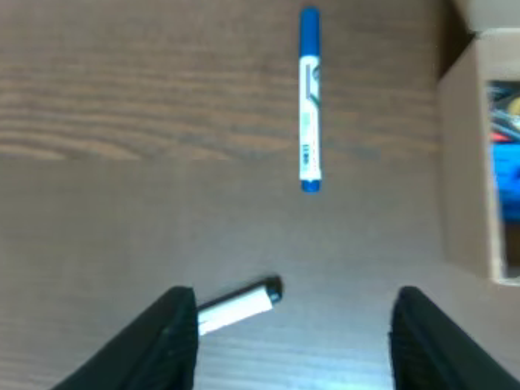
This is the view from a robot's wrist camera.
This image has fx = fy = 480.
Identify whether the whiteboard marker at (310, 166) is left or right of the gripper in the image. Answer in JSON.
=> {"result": "right"}
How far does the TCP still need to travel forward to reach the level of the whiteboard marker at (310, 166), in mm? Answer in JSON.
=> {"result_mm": 233}
